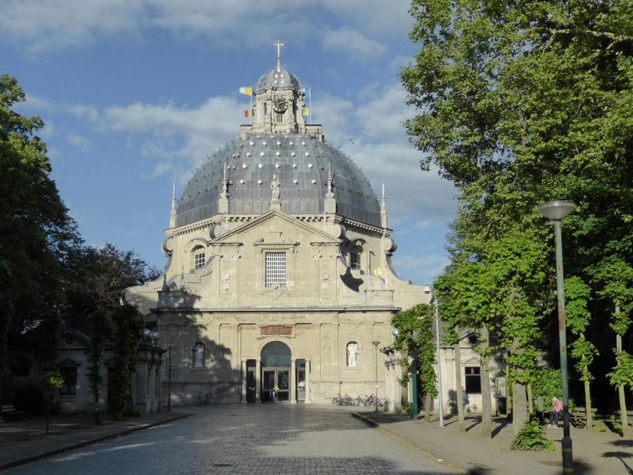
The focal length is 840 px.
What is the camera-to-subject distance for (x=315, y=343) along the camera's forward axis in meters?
75.3

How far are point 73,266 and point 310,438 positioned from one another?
28.5 metres

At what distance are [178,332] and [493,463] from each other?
5795cm

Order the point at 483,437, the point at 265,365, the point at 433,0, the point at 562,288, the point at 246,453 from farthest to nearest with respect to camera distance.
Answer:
the point at 265,365 > the point at 433,0 > the point at 483,437 > the point at 246,453 > the point at 562,288

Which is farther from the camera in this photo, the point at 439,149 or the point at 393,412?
the point at 393,412

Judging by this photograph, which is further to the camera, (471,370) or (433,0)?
(471,370)

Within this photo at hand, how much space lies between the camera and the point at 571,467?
55.6ft

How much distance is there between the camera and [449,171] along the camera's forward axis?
34.7 m

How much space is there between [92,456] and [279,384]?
5328 centimetres

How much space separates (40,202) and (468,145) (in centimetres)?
2444

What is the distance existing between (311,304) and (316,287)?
5.31ft

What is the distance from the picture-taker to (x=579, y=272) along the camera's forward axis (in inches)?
1395

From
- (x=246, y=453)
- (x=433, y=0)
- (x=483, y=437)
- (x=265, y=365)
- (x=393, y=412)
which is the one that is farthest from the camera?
(x=265, y=365)

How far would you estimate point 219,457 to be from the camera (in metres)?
22.4

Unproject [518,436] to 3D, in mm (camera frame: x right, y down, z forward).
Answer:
(5744, 5651, 24235)

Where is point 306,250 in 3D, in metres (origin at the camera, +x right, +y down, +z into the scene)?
(-0.92, 1.24, 77.95)

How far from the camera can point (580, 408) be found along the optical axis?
142ft

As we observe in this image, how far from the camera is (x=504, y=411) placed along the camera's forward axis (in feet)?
158

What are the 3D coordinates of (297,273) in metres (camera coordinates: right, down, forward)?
(-1.76, 3.26, 77.42)

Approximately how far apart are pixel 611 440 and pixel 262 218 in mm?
52327

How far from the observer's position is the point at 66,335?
178ft

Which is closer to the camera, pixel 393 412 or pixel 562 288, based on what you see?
pixel 562 288

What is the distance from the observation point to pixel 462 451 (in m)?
23.8
